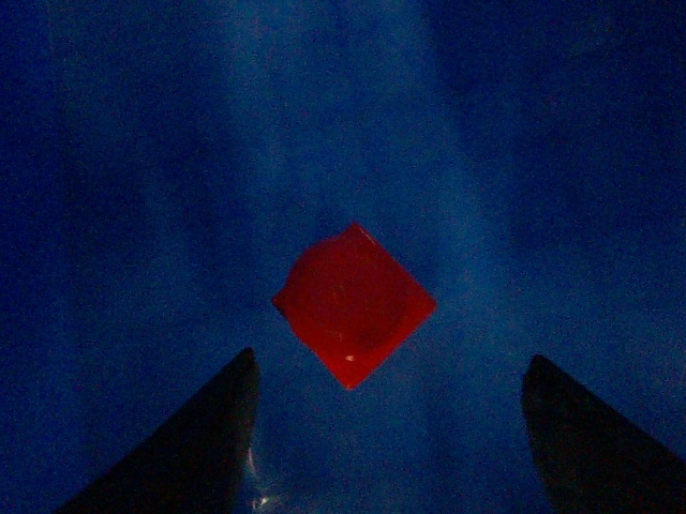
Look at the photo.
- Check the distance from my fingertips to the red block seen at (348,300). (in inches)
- About 0.8in
